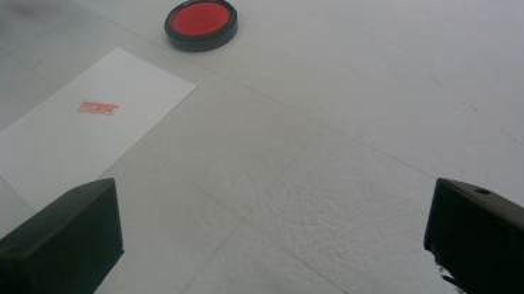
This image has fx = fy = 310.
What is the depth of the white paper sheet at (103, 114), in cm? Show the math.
Actual span ≈ 14.6 cm
Edges: (10, 183), (164, 71)
Span in pixels = sqrt((164 - 10)^2 + (183 - 71)^2) = 190 px
Distance from the camera = focal length * actual span / span in pixels = 310 * 14.6 / 190 = 23.8 cm
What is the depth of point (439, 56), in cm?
24.7
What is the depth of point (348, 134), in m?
0.21
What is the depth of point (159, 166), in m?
0.21
